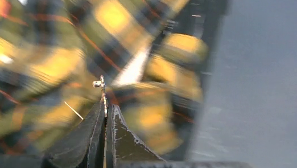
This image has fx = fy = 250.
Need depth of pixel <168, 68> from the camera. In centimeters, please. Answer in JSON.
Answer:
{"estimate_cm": 43.1}
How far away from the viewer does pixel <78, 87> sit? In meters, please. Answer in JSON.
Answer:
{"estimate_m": 0.272}
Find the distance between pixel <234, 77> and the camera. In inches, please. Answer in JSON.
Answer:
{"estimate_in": 21.0}
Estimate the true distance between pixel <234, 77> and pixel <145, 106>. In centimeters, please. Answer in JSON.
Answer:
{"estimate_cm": 22.4}
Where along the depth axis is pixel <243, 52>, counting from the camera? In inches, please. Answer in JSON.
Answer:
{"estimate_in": 21.8}
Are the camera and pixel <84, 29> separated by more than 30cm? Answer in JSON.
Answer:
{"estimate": true}
